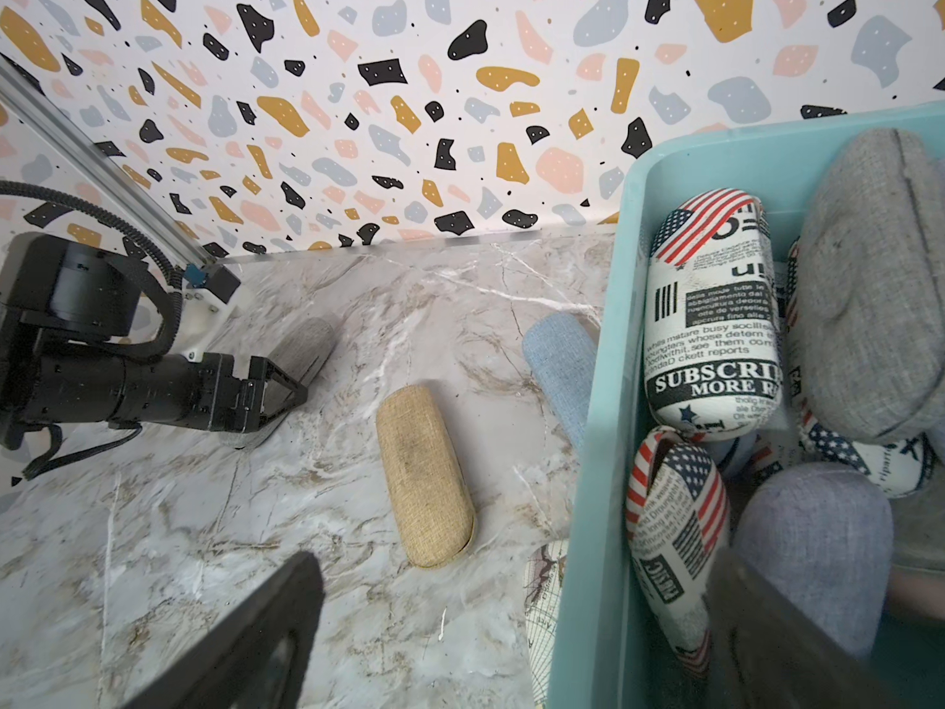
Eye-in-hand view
Query: How far is the tan case located at (425, 474) laterally from where the fingertips are? Use centimetres.
Result: left by 7.5cm
Query: How far ahead of the fingertips is the tan case located at (425, 474), measured along the gripper's pointing direction? Use centimetres.
Result: ~19.3cm
